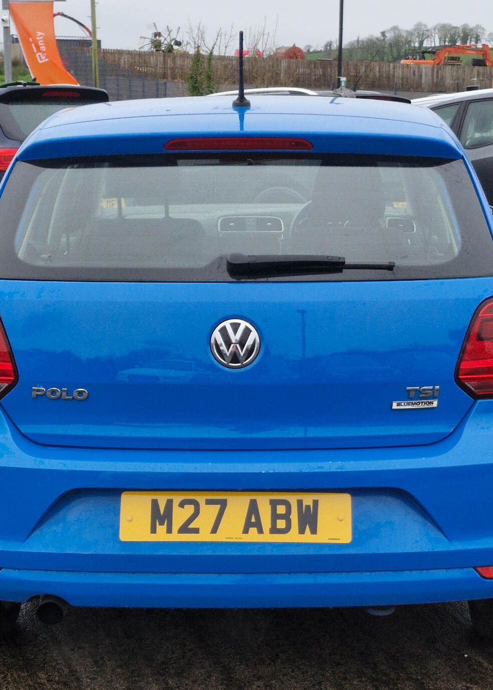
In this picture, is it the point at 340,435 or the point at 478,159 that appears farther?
the point at 478,159

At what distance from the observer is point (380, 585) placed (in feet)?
8.50

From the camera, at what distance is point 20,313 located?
2.65 m

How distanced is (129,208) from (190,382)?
504 mm

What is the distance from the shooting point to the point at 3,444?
8.65 feet

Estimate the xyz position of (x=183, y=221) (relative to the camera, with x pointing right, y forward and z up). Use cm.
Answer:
(-16, 271, 31)

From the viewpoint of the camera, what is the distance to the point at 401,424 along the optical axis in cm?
262

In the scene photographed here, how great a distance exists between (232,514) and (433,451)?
0.52m

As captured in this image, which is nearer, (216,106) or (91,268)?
(91,268)

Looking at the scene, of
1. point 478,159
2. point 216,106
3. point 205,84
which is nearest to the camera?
point 216,106

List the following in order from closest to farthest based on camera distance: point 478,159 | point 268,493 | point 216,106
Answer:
point 268,493 → point 216,106 → point 478,159

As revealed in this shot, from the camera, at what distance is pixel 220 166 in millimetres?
2786

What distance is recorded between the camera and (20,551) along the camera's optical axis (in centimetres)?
261

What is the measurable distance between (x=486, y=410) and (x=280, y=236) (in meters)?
0.68

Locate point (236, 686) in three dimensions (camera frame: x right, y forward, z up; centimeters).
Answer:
(-3, 296, -96)

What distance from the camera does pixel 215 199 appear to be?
278cm

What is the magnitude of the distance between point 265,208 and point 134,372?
669mm

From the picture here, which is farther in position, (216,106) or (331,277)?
(216,106)

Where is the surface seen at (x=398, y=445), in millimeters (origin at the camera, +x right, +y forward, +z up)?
(373, 2615, -246)

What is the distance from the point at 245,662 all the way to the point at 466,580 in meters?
0.81

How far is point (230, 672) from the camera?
3053mm

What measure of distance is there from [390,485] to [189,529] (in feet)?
1.62

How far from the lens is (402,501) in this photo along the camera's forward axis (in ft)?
8.50
